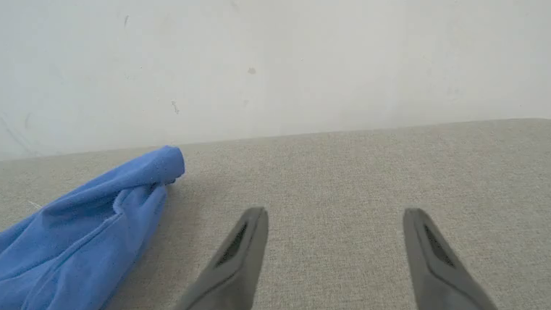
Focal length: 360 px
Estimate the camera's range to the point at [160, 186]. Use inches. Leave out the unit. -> 11.2
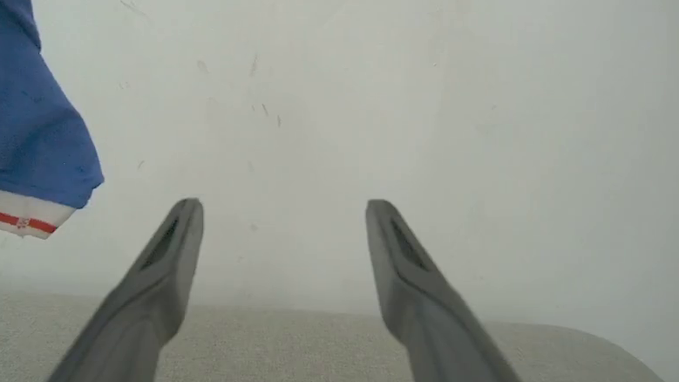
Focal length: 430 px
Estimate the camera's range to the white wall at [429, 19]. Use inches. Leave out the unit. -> 20.0
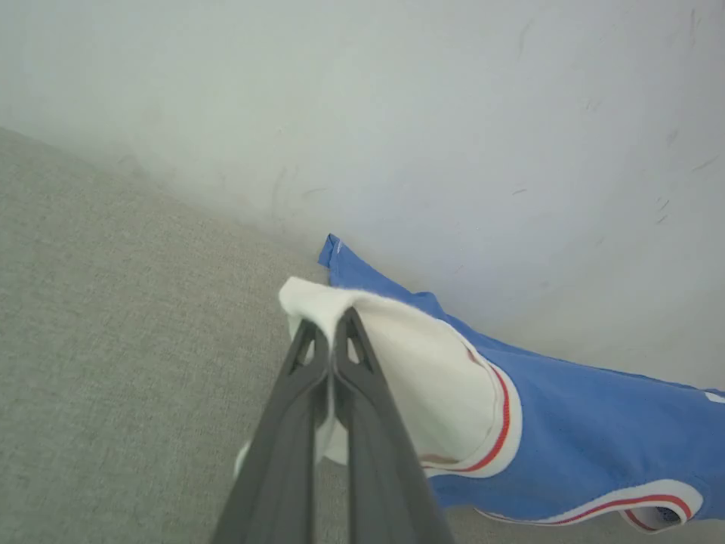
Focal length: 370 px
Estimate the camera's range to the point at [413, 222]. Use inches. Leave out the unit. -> 17.6
